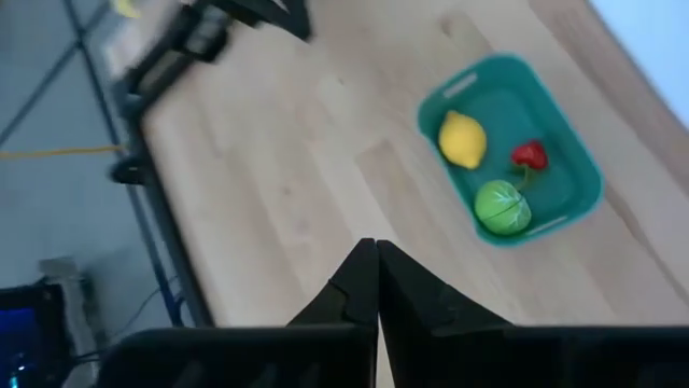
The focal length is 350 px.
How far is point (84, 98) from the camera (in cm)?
214.2
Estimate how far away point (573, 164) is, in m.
0.303
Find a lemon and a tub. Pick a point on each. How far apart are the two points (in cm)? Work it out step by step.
Lemon: pixel (463, 140), depth: about 31.0 cm
Tub: pixel (563, 162), depth: about 30.9 cm
Difference across the image: about 9.2 cm
Depth difference = 31.0 - 30.9 = 0.1 cm
Total distance = sqrt(difference across the image^2 + depth difference^2) = sqrt(9.2^2 + 0.1^2) = 9.2 cm
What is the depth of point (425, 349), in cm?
6.1
